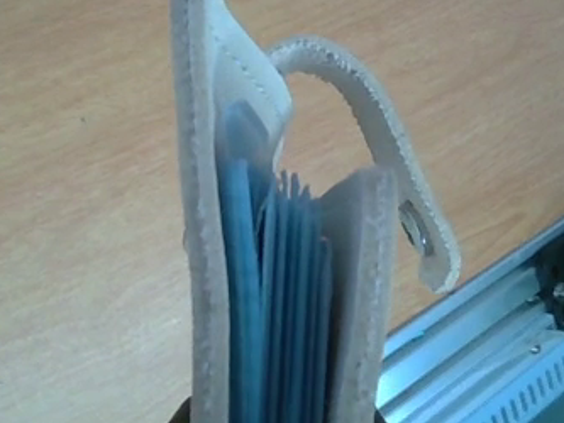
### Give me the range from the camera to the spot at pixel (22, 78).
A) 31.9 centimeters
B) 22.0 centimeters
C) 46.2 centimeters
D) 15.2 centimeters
A)

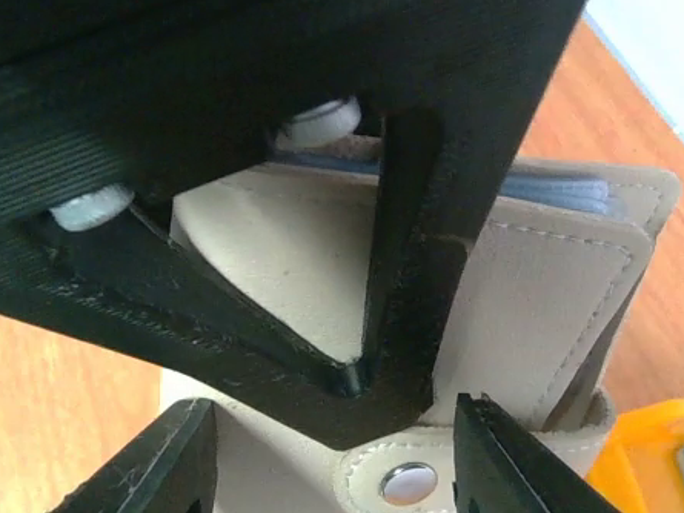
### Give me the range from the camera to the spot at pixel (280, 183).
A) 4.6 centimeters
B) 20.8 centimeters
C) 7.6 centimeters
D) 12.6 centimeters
C)

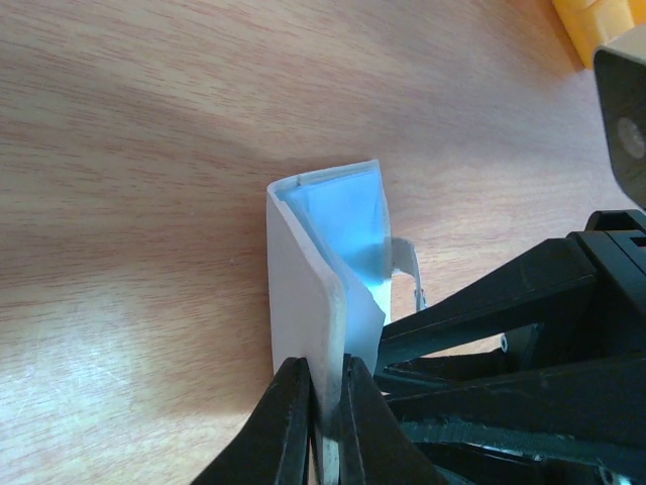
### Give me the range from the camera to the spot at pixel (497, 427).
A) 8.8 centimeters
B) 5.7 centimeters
A)

